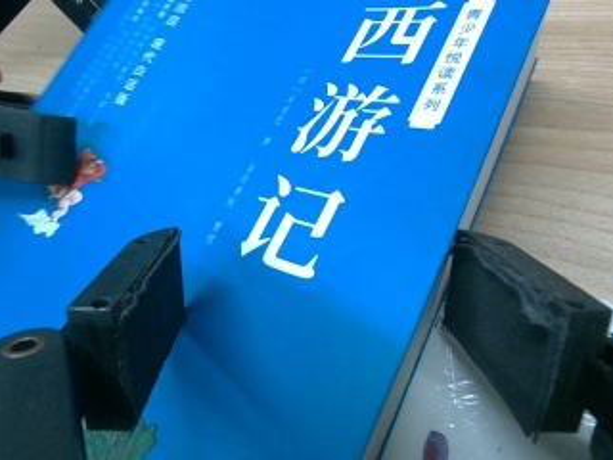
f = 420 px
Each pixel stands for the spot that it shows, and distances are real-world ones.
The spot at (345, 62) and the spot at (18, 296) sit about 11 cm from each other.
From where the picture was taken, the spot at (18, 296) is about 11 cm away.
The camera sees the spot at (347, 420) at a depth of 7 cm.
When the spot at (546, 315) and the spot at (571, 27) are compared by camera distance, the farther is the spot at (571, 27).
The camera sees the spot at (345, 62) at a depth of 11 cm.
